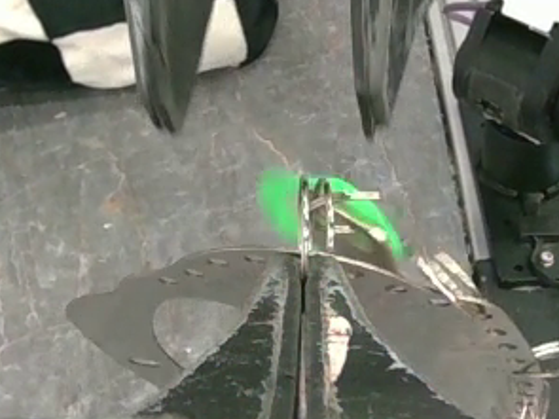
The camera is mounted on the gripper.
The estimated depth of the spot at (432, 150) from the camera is 0.642 metres.
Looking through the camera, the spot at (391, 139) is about 0.656 metres away.
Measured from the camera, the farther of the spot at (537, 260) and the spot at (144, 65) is the spot at (537, 260).
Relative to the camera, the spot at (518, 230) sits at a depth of 0.566 metres.
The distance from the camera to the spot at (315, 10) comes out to 0.781 metres.
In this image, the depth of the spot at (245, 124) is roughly 0.687 metres.
